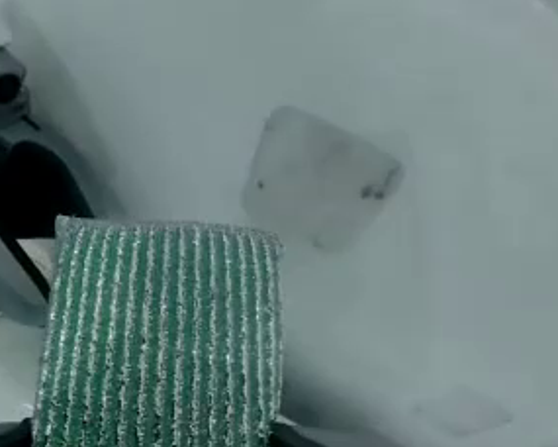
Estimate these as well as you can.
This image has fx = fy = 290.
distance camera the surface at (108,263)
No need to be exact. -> about 3 inches
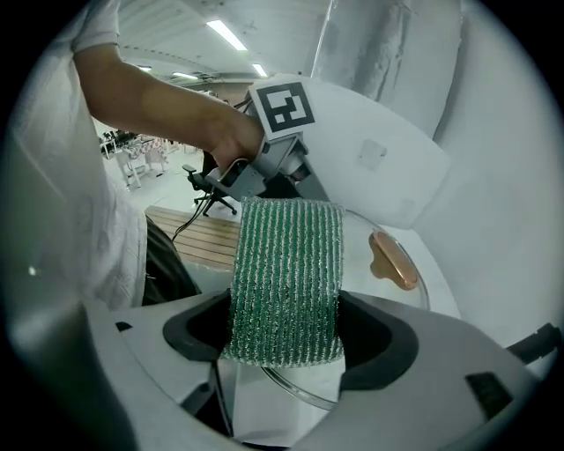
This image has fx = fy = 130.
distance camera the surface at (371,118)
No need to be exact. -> about 7 inches
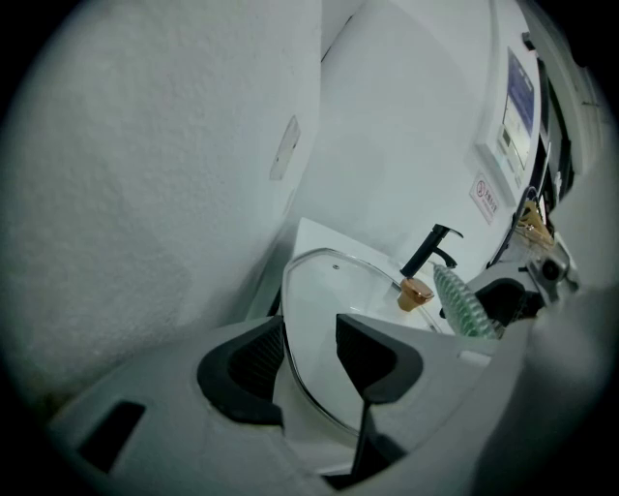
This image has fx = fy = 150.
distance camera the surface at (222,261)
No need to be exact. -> about 4 inches
